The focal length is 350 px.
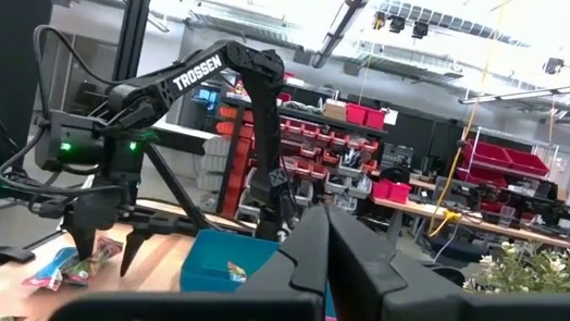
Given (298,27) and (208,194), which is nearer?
(208,194)

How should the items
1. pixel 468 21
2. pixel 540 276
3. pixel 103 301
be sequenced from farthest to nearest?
pixel 468 21 → pixel 540 276 → pixel 103 301

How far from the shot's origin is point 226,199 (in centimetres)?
272.1

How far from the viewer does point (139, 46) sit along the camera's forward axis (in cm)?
74.5

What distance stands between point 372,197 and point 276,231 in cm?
177.4

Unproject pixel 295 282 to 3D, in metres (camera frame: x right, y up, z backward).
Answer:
(0.002, -0.021, -0.060)

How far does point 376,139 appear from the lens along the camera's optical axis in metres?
2.427

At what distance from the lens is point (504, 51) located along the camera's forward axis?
4.189 metres

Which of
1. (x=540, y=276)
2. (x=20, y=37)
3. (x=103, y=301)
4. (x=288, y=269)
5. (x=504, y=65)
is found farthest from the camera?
(x=504, y=65)

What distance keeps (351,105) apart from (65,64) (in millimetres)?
3521

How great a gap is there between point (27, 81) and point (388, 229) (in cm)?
299.0

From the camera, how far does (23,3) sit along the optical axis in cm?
243.4

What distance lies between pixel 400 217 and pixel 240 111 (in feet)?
4.902

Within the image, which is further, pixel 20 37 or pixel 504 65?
pixel 504 65

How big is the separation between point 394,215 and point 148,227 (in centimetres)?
252.7

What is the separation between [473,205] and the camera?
2.931m

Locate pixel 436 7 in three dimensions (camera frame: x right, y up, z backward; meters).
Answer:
(1.636, 1.651, -3.733)

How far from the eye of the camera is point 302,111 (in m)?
2.414

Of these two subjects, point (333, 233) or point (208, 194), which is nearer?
point (333, 233)

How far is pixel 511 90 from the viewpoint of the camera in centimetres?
456.4

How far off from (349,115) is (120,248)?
79.67 inches

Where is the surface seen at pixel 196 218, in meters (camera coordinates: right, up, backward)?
(-0.190, -0.124, -0.756)

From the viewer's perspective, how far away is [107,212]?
0.449 m
